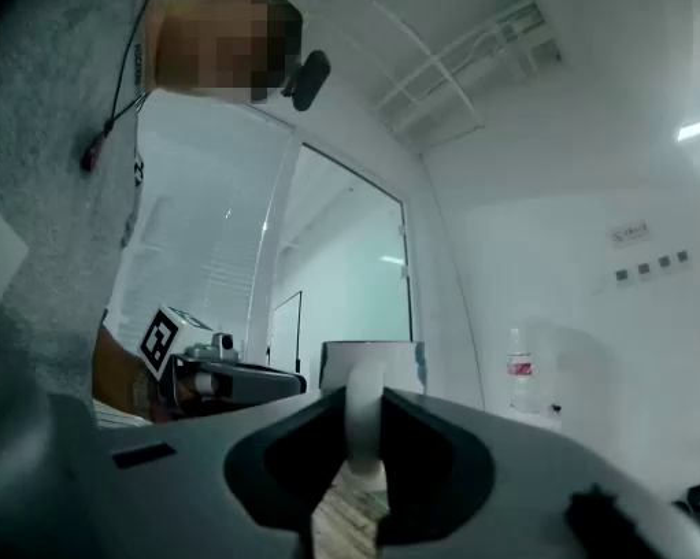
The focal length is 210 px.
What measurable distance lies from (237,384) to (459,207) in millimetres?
1692

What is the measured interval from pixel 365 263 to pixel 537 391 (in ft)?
5.111

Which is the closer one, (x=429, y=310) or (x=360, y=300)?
(x=429, y=310)

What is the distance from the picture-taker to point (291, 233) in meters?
3.909

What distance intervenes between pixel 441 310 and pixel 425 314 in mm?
174

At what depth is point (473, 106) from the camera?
1.211 meters

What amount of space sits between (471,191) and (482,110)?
907mm

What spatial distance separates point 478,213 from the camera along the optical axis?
1.279m

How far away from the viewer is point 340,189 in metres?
2.846

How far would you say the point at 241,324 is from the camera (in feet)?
2.185

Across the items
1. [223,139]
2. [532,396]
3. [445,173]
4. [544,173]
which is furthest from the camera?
[445,173]

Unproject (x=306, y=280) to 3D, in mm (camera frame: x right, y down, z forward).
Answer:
(-701, 10, 3275)

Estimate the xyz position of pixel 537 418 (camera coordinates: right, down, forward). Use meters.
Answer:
(0.829, 0.626, 0.600)

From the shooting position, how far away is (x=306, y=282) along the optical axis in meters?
3.250

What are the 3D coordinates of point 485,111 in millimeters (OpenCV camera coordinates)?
(1175, -1515, 1321)

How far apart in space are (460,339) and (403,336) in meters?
0.379

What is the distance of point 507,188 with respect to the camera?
3.677 feet

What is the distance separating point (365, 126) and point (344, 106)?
0.808 ft

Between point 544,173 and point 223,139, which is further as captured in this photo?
point 544,173

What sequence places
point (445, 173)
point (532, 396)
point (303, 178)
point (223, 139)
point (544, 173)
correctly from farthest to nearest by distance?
point (303, 178) > point (445, 173) > point (544, 173) > point (223, 139) > point (532, 396)

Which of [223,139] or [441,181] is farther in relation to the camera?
[441,181]

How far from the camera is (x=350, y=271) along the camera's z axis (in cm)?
207.9

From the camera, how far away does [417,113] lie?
1550 mm
